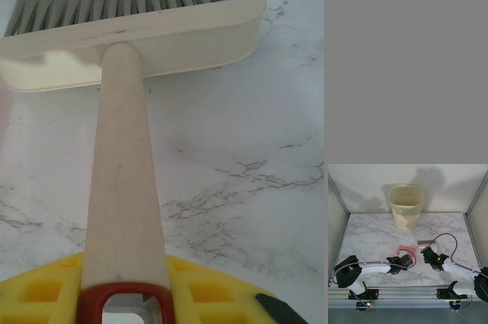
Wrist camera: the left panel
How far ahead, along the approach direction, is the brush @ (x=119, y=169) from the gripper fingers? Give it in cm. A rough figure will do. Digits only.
1
